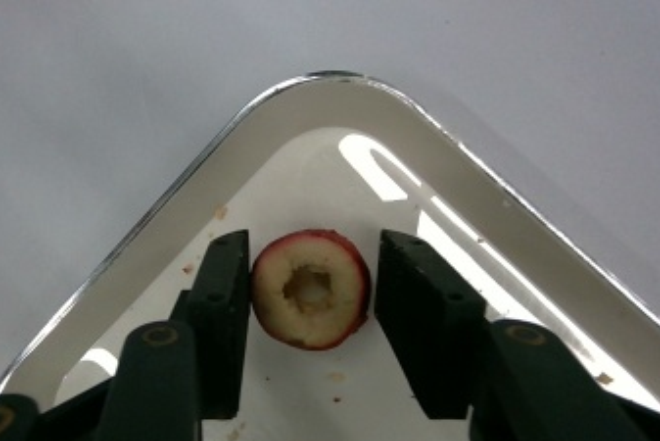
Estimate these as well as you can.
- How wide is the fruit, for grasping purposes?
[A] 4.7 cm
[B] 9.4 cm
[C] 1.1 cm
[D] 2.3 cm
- D
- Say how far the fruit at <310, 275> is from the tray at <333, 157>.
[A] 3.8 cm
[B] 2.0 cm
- A
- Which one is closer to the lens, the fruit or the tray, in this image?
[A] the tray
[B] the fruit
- B
